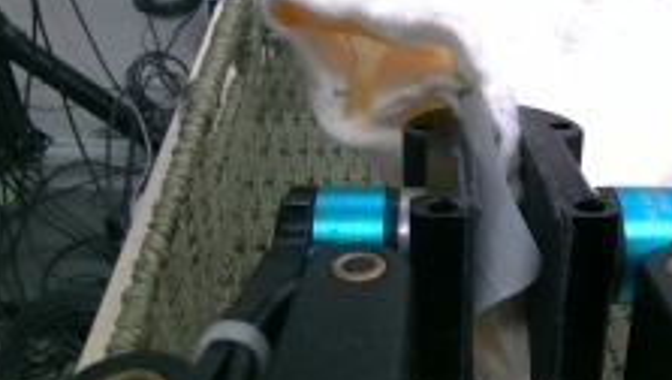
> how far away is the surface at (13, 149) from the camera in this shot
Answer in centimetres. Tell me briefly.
It's 122.0 cm away.
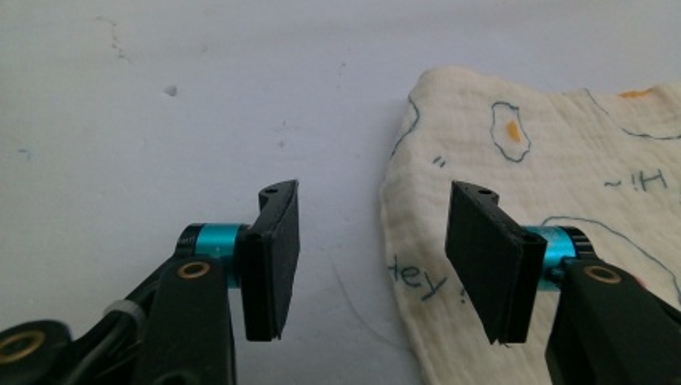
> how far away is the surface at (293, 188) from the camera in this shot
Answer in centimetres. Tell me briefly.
It's 9.6 cm away.
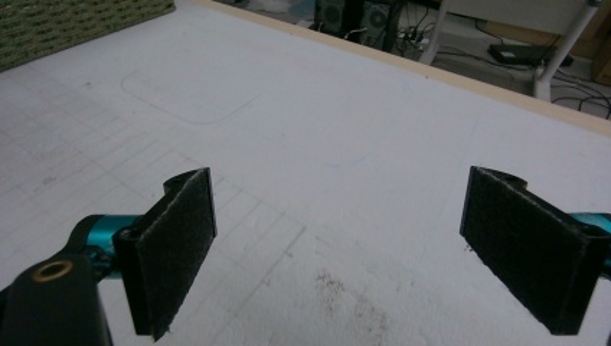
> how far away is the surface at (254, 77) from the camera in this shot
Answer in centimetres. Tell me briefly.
It's 35.4 cm away.
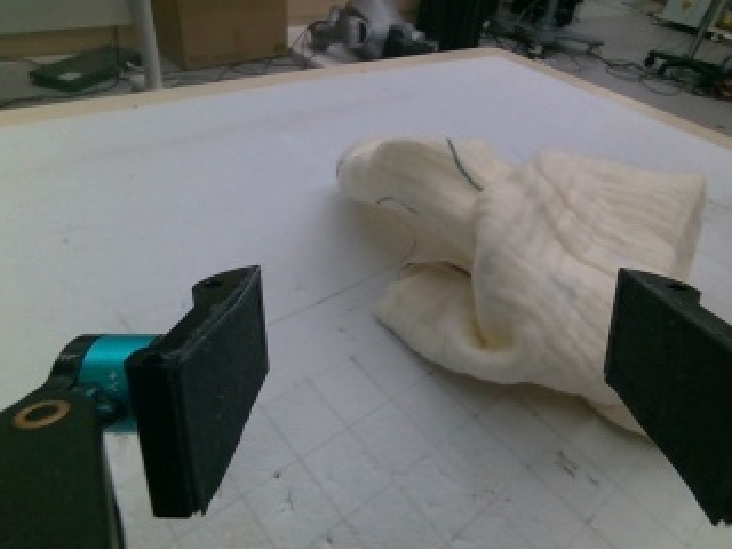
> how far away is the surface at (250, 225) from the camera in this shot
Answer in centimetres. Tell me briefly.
It's 25.1 cm away.
